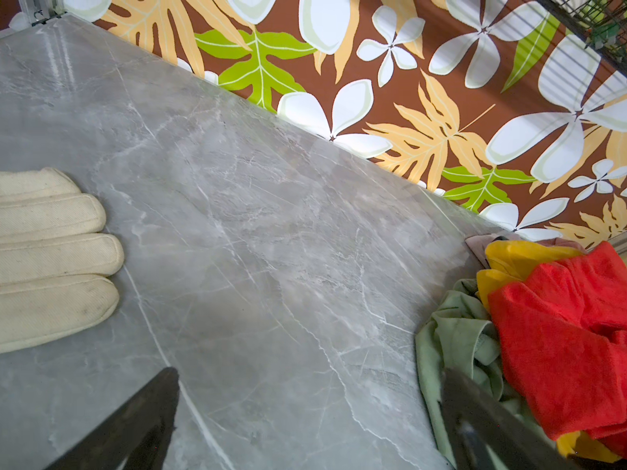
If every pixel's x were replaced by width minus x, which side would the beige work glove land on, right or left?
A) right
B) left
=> A
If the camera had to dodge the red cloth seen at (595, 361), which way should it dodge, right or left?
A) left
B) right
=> A
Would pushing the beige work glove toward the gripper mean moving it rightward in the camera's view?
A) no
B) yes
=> B
